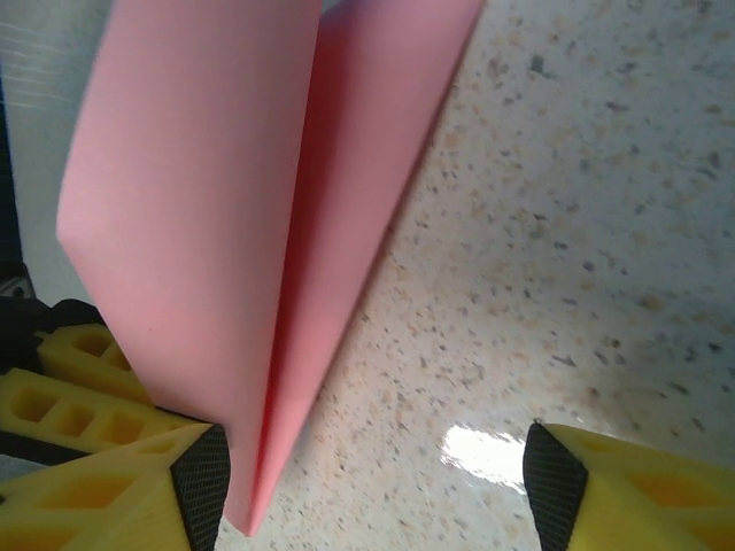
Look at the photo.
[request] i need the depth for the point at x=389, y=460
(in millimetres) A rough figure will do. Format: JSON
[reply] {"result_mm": 148}
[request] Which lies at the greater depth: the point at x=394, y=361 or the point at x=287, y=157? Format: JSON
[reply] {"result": "point at x=394, y=361"}
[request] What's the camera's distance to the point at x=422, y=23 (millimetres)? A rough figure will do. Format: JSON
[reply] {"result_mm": 119}
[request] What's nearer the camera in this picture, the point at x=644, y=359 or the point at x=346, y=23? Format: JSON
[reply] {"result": "point at x=644, y=359"}
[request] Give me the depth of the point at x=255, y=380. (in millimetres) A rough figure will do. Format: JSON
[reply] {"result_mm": 141}
